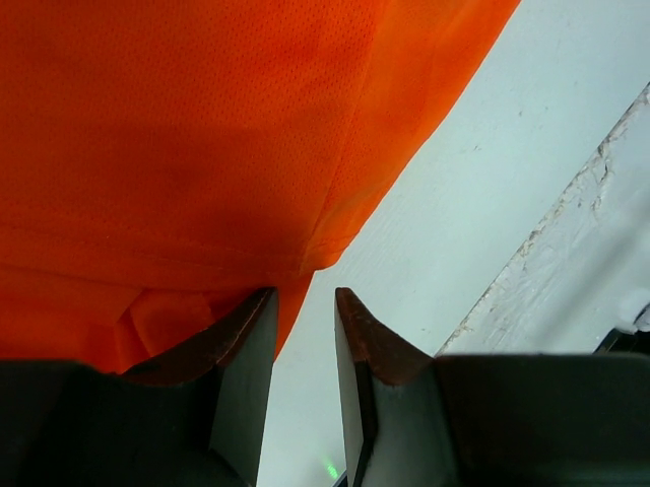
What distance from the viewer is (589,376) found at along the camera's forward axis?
33 mm

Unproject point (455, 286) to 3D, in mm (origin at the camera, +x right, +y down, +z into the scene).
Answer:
(96, 26, 281)

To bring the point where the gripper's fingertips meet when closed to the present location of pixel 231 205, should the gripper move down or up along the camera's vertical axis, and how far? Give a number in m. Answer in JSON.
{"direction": "up", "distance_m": 0.031}

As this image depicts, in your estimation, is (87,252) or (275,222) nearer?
(87,252)

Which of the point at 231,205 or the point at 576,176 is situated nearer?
the point at 231,205

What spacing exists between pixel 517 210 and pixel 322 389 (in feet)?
0.593

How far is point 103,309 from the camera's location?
12.2cm

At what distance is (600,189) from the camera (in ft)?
1.087

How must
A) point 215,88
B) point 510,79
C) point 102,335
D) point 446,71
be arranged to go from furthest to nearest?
point 510,79 > point 446,71 > point 102,335 > point 215,88

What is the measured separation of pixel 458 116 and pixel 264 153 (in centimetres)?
12.4

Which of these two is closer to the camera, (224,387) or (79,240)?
(224,387)

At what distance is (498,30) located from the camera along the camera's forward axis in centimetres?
16.6

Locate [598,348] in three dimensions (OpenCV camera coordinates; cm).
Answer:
(42.8, 15.2, 60.4)

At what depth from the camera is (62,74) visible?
0.314ft

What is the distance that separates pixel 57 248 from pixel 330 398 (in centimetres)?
20.0

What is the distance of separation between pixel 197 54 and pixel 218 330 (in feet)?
0.234

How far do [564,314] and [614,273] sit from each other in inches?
3.77

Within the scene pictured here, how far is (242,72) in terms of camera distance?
0.107 meters

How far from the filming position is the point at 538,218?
0.298 metres

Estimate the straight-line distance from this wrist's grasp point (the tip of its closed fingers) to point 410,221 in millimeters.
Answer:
95

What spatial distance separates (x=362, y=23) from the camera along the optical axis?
112mm

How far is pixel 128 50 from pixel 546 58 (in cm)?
21.5

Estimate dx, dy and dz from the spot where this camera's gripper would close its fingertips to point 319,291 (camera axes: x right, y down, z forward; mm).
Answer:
(5, 5, 57)

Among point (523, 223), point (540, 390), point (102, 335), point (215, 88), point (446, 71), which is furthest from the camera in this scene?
point (523, 223)

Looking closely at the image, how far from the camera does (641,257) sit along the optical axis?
19.47 inches

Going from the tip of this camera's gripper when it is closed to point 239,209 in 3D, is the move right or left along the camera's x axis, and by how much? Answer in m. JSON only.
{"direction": "left", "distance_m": 0.020}

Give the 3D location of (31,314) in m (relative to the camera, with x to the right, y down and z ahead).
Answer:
(-0.085, 0.019, 0.116)
